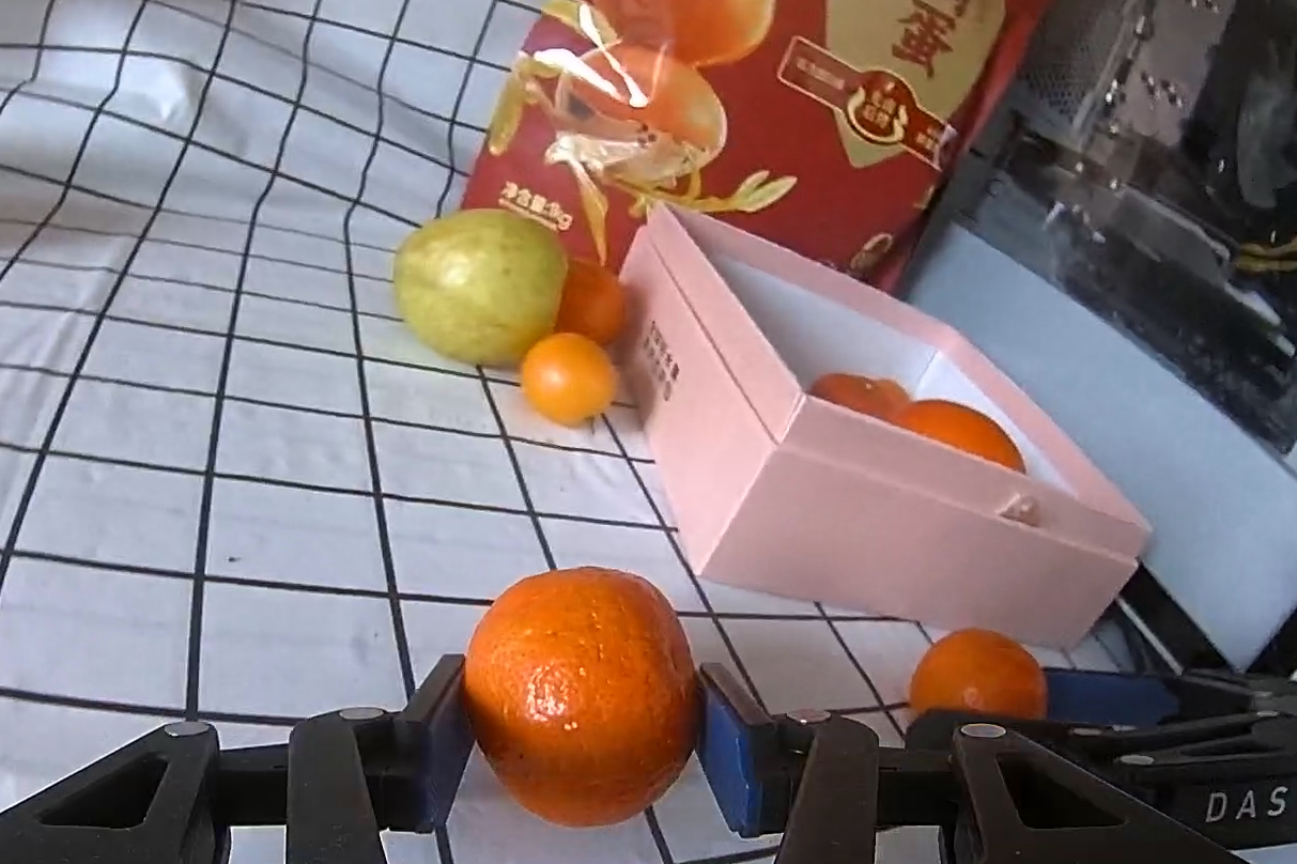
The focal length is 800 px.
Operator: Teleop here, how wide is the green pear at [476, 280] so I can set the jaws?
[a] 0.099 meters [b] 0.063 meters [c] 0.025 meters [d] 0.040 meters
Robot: [b] 0.063 meters
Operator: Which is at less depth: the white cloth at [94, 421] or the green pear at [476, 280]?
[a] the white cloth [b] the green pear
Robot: [a] the white cloth
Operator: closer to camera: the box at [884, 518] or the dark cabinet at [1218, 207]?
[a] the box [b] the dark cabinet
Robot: [a] the box
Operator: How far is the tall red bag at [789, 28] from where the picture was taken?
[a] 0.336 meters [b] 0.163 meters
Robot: [a] 0.336 meters
